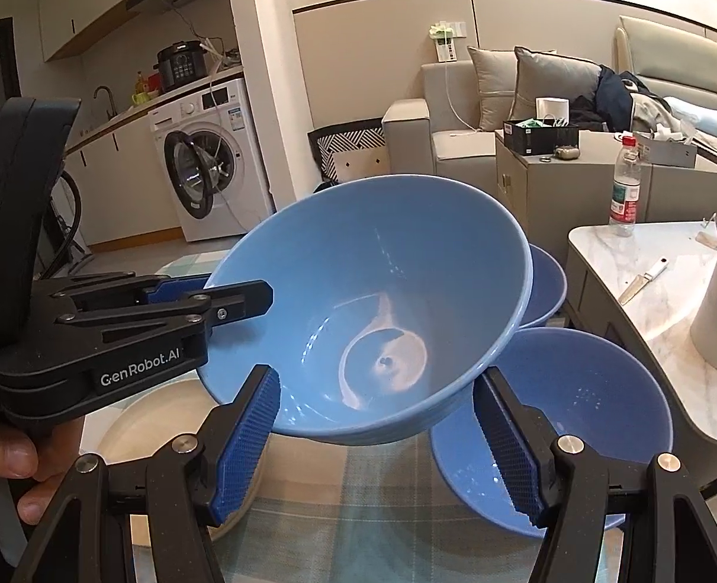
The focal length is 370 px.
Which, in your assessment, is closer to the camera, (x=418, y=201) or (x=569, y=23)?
(x=418, y=201)

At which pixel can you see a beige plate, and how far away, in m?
(157,423), 0.338 m

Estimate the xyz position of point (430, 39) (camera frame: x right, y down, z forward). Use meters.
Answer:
(0.388, -1.401, 1.642)

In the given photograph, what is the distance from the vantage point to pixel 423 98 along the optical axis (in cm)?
182.2

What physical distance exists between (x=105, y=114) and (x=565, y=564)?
10.565 ft

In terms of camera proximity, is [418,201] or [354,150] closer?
[418,201]

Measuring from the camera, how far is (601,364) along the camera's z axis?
0.746ft

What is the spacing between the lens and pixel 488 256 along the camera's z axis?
0.171 meters

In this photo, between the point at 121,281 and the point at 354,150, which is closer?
the point at 121,281

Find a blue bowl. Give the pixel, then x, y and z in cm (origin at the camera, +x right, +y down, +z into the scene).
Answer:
(376, 287), at (1.2, -0.3, 23.0)

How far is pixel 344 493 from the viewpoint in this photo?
0.265 m

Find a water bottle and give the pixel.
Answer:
[625, 192]

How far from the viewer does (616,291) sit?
1.696 feet

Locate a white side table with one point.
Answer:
[655,298]

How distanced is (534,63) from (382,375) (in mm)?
1562

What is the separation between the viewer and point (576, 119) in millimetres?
1178

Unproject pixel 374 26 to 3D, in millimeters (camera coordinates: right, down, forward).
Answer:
(72, -1488, 1650)

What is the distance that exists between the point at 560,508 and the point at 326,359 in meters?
0.165

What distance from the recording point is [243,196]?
1775 millimetres

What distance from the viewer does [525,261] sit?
136 millimetres

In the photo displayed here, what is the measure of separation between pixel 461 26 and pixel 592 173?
4.825 ft
